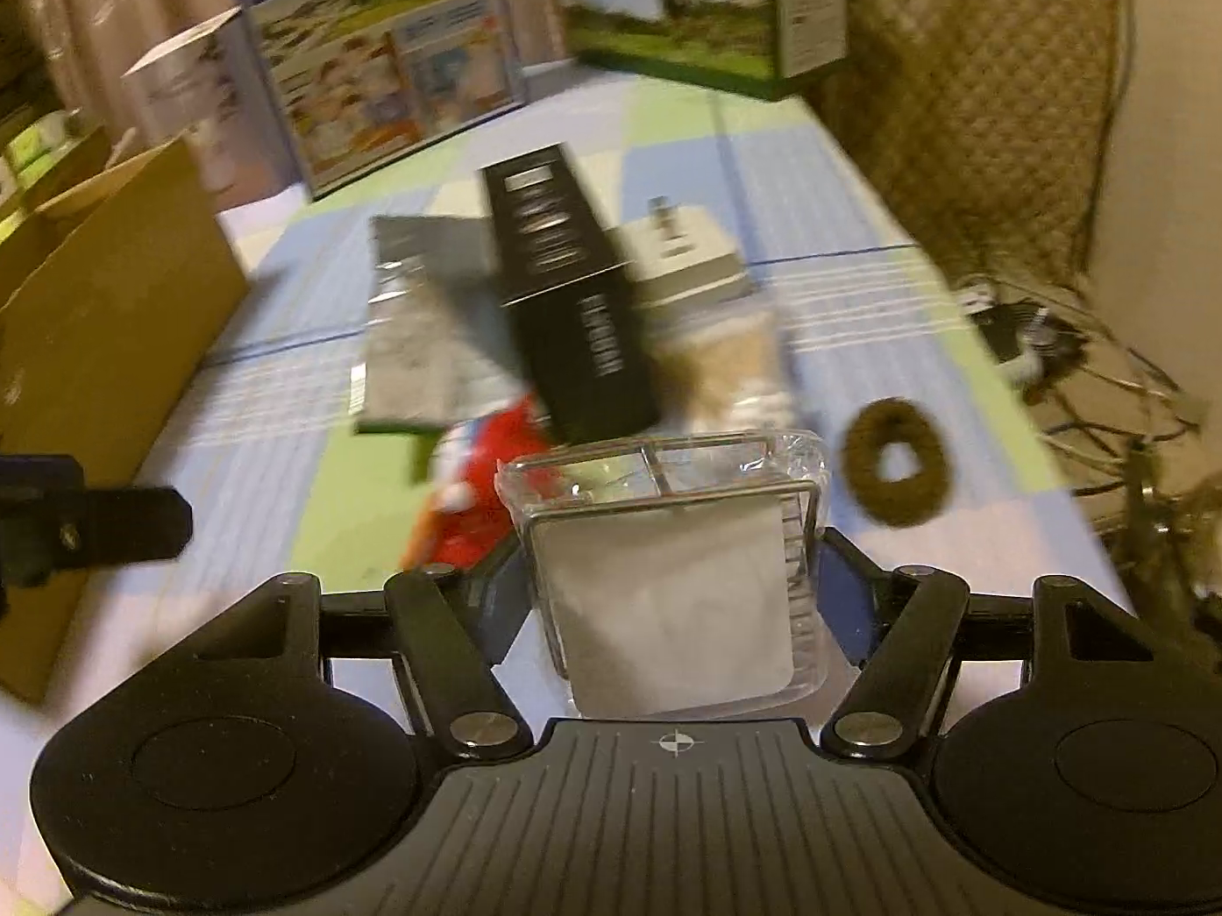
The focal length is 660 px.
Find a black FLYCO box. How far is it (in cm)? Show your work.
Location: (567, 293)
Endpoints: (507, 314), (628, 280)
Apparent size = √((628 − 507)² + (314 − 280)²) = 126 px
Physical size ≈ 4.3 cm
Depth = focal length × physical size ÷ apparent size = 660 × 4.3 ÷ 126 = 22.5 cm
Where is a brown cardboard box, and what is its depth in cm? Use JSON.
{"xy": [162, 277], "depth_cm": 31.3}
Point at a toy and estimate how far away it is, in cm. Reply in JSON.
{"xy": [465, 518], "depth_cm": 19.8}
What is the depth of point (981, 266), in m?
0.79
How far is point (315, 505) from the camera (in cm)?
25.9
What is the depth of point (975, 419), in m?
0.25
